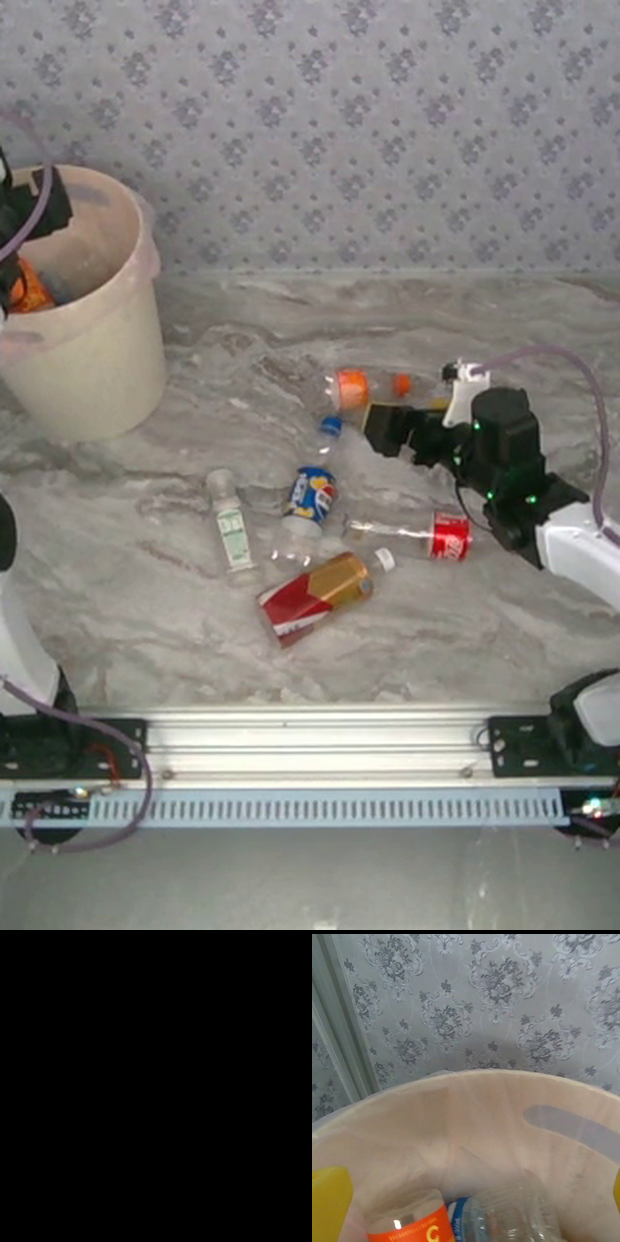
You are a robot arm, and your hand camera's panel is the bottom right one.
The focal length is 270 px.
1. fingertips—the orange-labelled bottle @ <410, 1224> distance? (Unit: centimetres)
12.0
